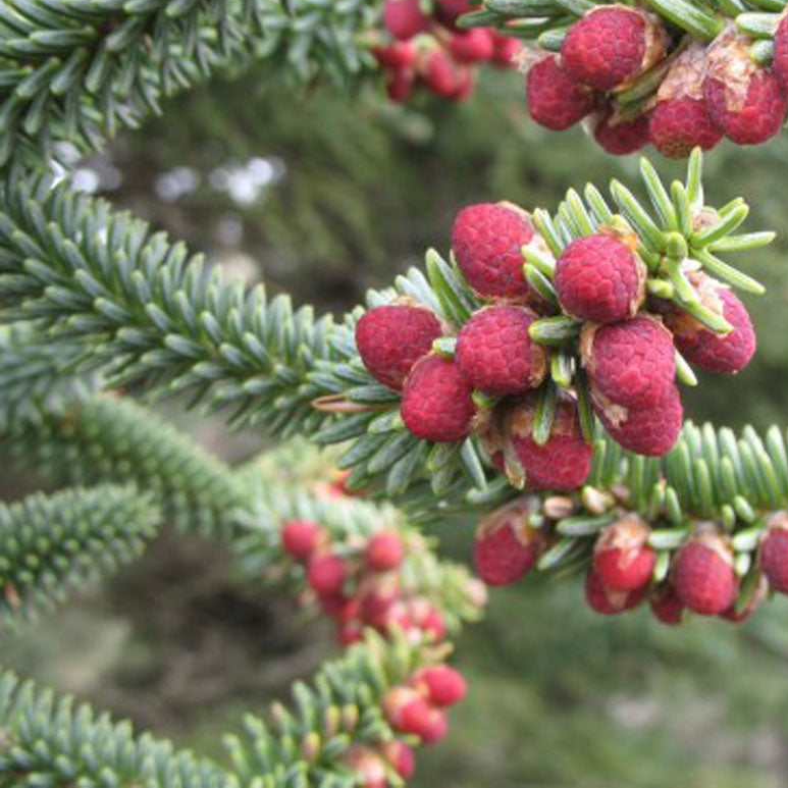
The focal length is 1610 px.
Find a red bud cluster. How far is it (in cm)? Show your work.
Pixel: (360, 583)
Opposite edges: (282, 530), (443, 638)
Apparent span = sqrt((443 - 282)**2 + (638 - 530)**2) = 194 px
True span ~ 3.8 cm
Distance = focal length * true span / apparent span = 1610 * 3.8 / 194 = 31.5 cm
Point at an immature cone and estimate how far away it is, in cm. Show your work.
Pixel: (742, 92)
Opposite edges: (720, 36), (763, 141)
Apparent span = sqrt((763 - 720)**2 + (141 - 36)**2) = 113 px
True span ~ 1.3 cm
Distance = focal length * true span / apparent span = 1610 * 1.3 / 113 = 18.5 cm
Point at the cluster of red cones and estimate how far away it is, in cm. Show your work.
Pixel: (521, 364)
Opposite edges: (359, 352), (753, 346)
Apparent span = sqrt((753 - 359)**2 + (352 - 346)**2) = 394 px
True span ~ 4.4 cm
Distance = focal length * true span / apparent span = 1610 * 4.4 / 394 = 18.0 cm
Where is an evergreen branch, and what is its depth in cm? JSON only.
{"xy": [733, 489], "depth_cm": 22.4}
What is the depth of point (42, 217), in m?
0.222
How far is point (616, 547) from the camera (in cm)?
21.8
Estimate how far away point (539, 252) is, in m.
0.179
